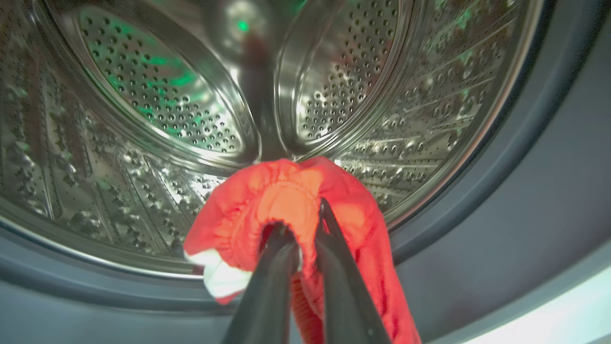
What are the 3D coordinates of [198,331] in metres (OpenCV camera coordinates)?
(-0.079, 0.124, 0.170)

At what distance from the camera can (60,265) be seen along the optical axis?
0.531ft

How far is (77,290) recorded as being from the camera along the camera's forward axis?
0.514 ft

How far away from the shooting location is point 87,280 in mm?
167

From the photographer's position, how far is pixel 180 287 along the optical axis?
0.193 meters

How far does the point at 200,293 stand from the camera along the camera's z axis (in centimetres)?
19.2

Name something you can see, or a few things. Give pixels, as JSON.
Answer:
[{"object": "red garment", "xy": [268, 196]}, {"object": "steel drum", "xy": [143, 95]}]

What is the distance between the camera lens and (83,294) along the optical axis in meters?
0.158

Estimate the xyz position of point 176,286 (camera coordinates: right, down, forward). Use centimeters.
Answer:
(-10.8, 10.1, 19.3)

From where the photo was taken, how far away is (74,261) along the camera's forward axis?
172 millimetres

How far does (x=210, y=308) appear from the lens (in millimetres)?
190

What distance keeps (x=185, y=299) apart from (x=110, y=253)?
0.080m
